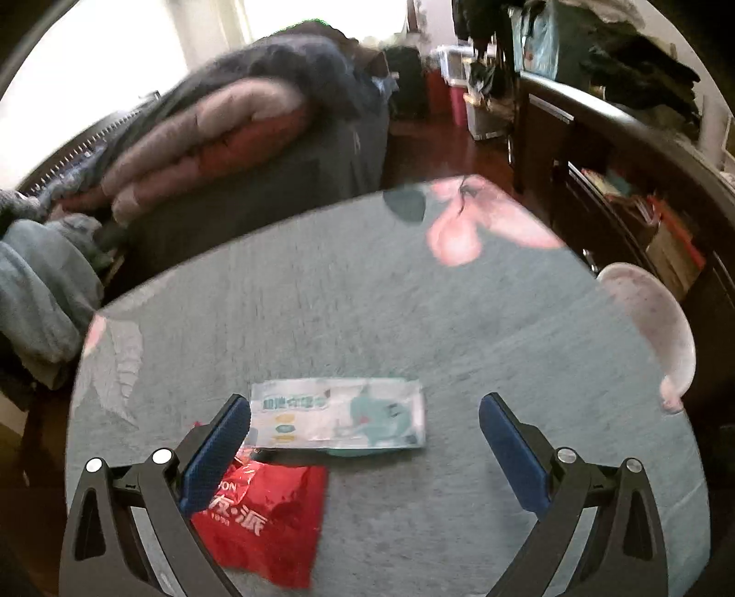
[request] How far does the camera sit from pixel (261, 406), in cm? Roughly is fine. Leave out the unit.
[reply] 14
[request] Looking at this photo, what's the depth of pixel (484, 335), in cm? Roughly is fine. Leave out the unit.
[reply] 17
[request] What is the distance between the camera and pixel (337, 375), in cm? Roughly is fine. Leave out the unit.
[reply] 17
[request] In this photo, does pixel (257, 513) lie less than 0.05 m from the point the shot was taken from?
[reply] nope
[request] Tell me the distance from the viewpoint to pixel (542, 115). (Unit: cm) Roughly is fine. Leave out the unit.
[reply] 67
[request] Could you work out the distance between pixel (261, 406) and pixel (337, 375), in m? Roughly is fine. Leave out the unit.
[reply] 0.05
